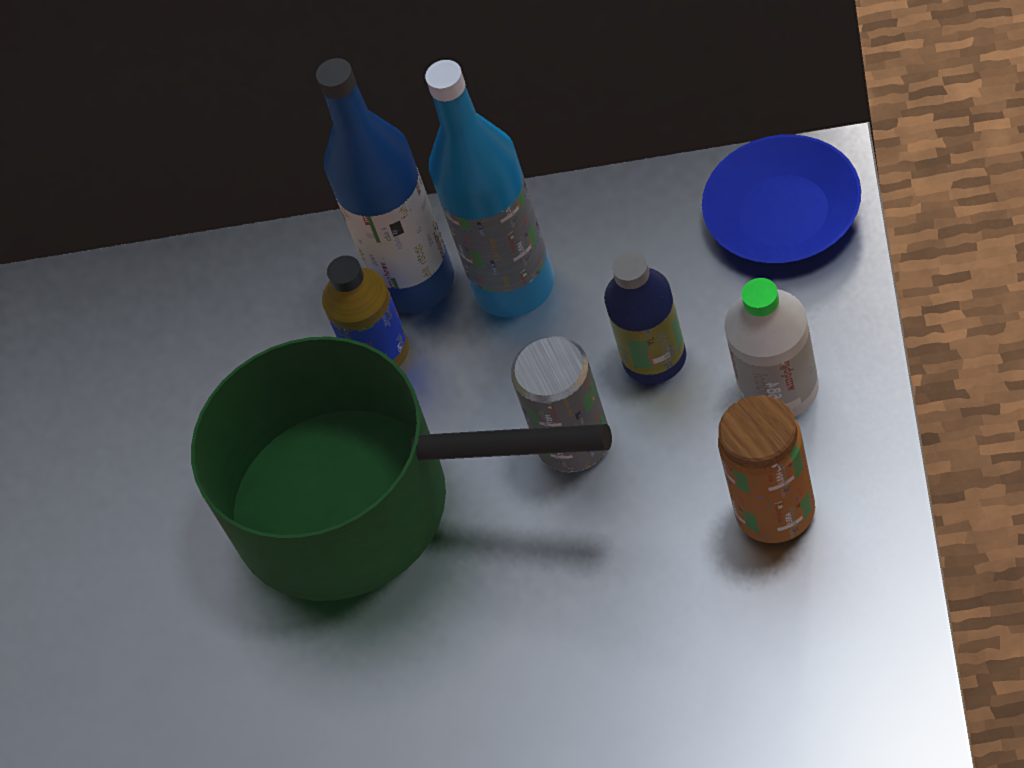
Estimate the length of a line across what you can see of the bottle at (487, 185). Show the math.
Physical size ≈ 7.4 cm
Edge pixels: (440, 201), (522, 174)
Apparent size = √((522 − 440)² + (201 − 174)²) = 86 px
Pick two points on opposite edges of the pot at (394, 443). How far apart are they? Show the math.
Physical size ≈ 18.3 cm
Edge pixels: (330, 337), (440, 518)
Apparent size = √((440 − 330)² + (518 − 337)²) = 212 px
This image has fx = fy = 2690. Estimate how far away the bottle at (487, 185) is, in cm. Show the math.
Depth = focal length × physical size / apparent size = 2690 × 7.4 / 86 = 231.5 cm
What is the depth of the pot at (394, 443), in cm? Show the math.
Depth = focal length × physical size / apparent size = 2690 × 18.3 / 212 = 232.2 cm
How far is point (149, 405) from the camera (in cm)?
246.5
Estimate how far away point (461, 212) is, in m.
2.31
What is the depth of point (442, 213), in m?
2.52
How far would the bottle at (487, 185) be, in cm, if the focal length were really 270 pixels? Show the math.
Depth = focal length × physical size / apparent size = 270 × 7.4 / 86 = 23.2 cm
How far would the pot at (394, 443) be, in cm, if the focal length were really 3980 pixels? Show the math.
Depth = focal length × physical size / apparent size = 3980 × 18.3 / 212 = 343.6 cm
